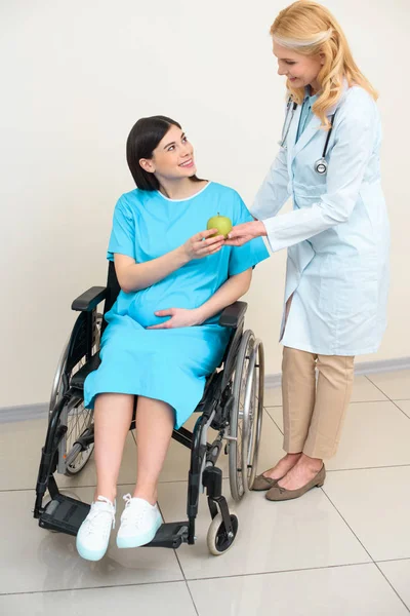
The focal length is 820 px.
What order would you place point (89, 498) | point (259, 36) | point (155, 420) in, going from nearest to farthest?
point (155, 420)
point (89, 498)
point (259, 36)

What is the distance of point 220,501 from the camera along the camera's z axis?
7.09 feet

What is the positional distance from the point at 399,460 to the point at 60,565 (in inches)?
48.5

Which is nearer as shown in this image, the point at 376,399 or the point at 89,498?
the point at 89,498

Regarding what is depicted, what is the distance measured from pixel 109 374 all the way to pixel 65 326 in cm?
93

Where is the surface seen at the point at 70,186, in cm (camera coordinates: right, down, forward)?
(-47, -43, 287)

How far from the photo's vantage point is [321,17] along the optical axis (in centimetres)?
212

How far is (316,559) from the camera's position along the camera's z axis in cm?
225

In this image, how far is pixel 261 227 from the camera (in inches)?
88.0

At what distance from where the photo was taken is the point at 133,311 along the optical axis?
7.79ft

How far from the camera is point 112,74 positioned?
2.81 m

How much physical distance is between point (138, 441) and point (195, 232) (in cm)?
63

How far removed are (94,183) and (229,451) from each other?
1.15 meters

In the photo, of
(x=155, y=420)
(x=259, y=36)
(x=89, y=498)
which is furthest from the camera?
(x=259, y=36)

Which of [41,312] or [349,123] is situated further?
[41,312]

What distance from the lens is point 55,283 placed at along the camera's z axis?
2963mm

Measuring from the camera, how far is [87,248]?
9.71 feet

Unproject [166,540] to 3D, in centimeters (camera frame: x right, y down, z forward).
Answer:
(-10, 58, 203)

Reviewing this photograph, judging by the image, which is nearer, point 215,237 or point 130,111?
point 215,237

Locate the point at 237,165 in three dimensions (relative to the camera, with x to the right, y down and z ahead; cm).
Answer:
(12, -53, 308)

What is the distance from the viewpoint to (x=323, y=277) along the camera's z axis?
2359mm

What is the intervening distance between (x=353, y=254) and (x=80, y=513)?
1027mm

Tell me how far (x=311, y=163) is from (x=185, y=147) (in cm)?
36
